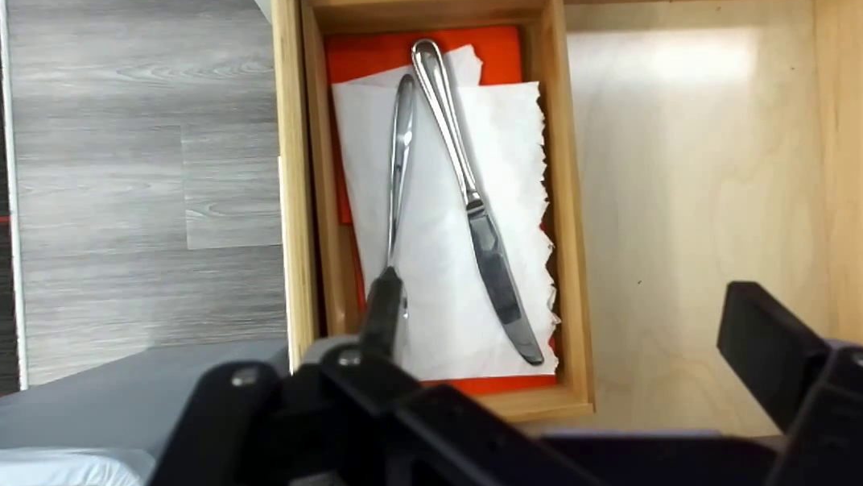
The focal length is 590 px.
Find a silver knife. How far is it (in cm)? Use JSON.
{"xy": [459, 161], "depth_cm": 38.9}
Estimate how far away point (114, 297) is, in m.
1.079
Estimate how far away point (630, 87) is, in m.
0.419
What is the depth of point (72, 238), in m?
1.073
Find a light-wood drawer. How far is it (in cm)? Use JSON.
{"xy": [692, 193], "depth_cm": 42.2}
